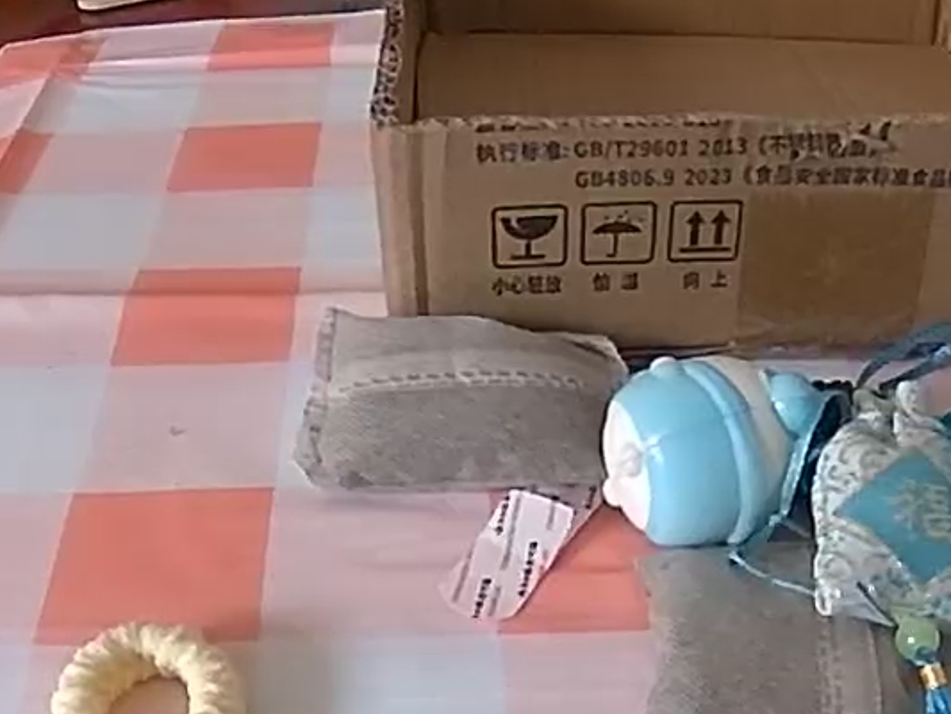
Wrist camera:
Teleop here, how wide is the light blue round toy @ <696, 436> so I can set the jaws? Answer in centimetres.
Approximately 4.4cm

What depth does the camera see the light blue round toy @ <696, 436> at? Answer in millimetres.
Approximately 301mm

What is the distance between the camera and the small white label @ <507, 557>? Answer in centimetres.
Approximately 32.6cm

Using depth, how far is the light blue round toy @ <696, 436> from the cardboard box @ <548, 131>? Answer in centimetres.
Approximately 9.4cm

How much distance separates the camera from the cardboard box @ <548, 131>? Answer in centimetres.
Approximately 33.3cm

